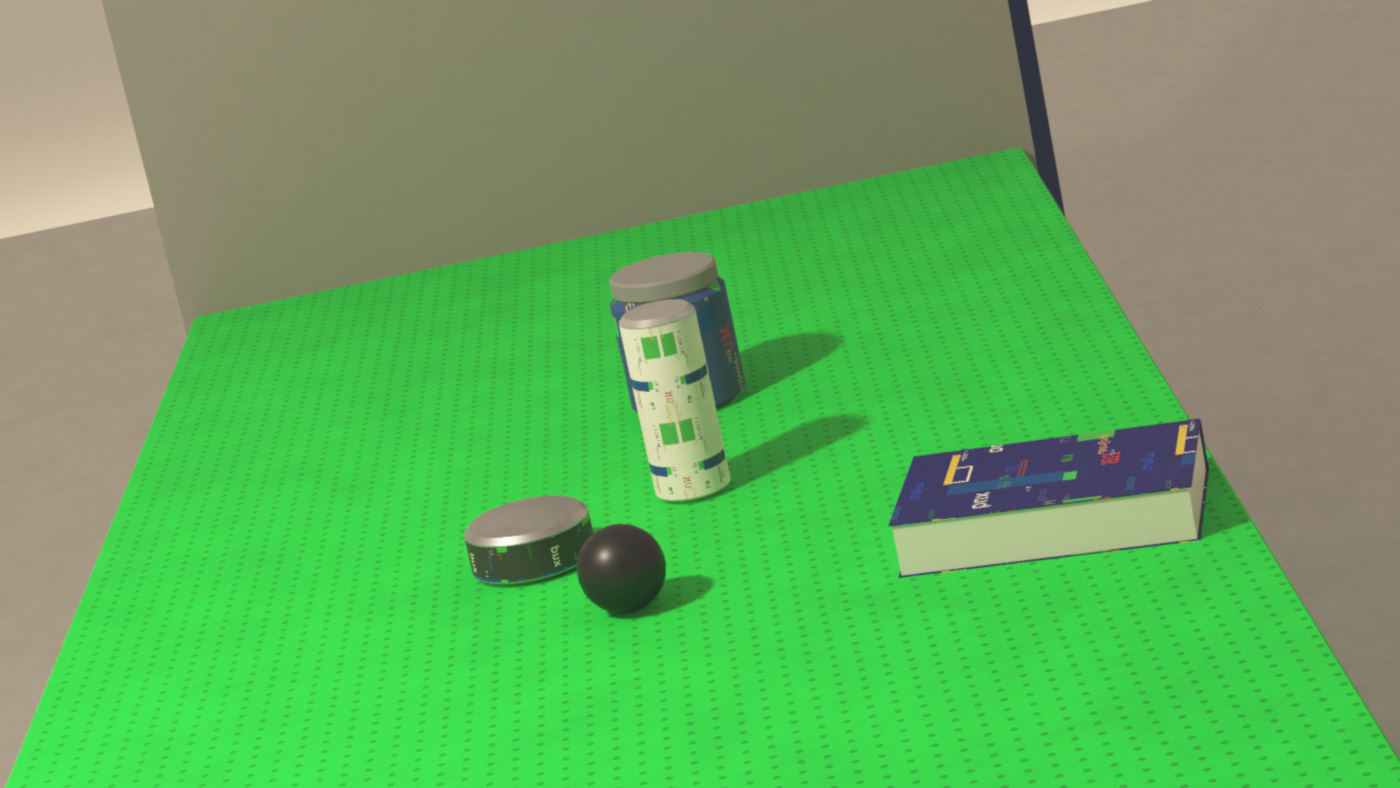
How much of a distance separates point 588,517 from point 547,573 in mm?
52

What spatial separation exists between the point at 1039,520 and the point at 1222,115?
12.291 ft

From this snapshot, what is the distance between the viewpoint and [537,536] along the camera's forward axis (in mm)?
2237

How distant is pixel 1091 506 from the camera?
2083mm

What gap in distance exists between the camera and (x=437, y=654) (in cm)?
215.6

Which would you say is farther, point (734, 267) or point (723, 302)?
point (734, 267)

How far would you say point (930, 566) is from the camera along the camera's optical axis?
2.12 meters

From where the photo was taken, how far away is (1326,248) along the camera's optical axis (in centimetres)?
485.2

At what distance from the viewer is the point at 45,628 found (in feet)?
14.36

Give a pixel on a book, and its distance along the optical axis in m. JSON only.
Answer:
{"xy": [1052, 498], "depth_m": 2.096}

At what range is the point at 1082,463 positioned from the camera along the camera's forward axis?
2.15m

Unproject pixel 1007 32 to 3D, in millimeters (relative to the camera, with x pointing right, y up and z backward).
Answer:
(281, 331, -3113)

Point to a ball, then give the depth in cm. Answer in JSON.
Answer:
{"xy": [621, 568], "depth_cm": 212.6}

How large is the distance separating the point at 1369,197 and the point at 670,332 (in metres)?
2.95

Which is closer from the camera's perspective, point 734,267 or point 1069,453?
point 1069,453

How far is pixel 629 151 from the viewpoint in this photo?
10.271 feet

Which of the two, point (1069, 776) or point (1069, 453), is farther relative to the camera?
point (1069, 453)

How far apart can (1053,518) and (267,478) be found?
75.4 cm

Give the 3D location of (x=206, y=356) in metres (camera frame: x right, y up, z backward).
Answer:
(-0.436, 0.033, -3.009)
